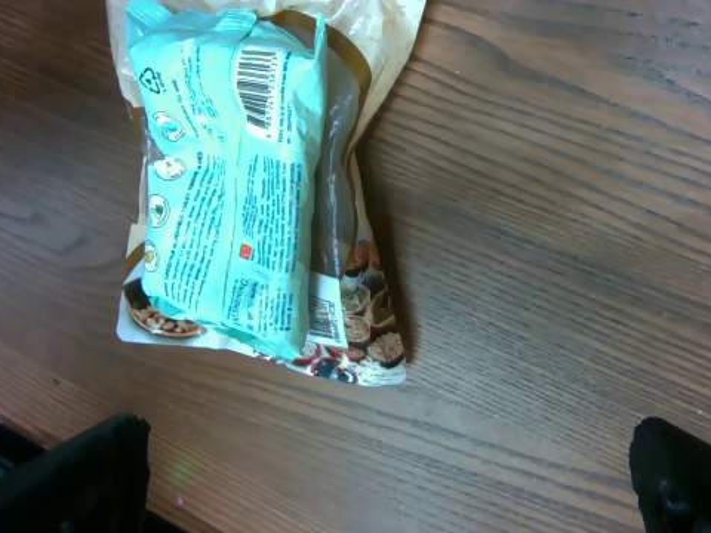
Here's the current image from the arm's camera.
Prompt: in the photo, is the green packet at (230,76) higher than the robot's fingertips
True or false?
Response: True

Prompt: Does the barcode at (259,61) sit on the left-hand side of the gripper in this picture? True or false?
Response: True

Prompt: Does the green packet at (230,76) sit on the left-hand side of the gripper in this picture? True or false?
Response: True

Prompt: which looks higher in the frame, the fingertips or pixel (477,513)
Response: The fingertips

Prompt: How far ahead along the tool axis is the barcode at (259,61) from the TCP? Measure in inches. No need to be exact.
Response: Around 4 in

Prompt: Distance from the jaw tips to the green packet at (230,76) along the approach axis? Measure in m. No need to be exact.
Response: Around 0.09 m

